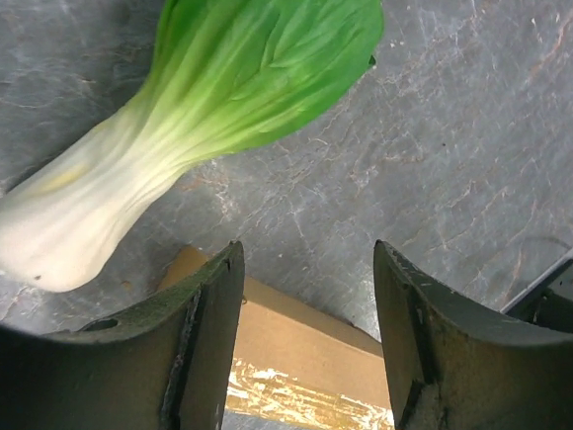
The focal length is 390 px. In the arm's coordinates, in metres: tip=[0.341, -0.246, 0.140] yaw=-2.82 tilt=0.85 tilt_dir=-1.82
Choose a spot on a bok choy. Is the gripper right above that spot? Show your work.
Bok choy: pixel (264, 42)
Where the gripper would land: (207, 199)
Offset right in the image ≈ 0.013 m
Offset up in the image ≈ 0.089 m
Image right, in the arm's axes = (cos(yaw), sin(yaw)) = (cos(-2.82), sin(-2.82)) = (-0.949, -0.316)
Image up, in the arm's axes = (-sin(yaw), cos(yaw)) = (0.316, -0.949)
Move = offset right × image right + offset up × image up = 0.013 × (-0.949, -0.316) + 0.089 × (0.316, -0.949) = (0.016, -0.089) m
New position = tip + move = (0.341, -0.246) + (0.016, -0.089) = (0.357, -0.335) m
Distance to move = √(0.016² + (-0.089)²) = 0.090 m
Lined up (within 0.02 m)? 0.090 ≥ 0.02, so no
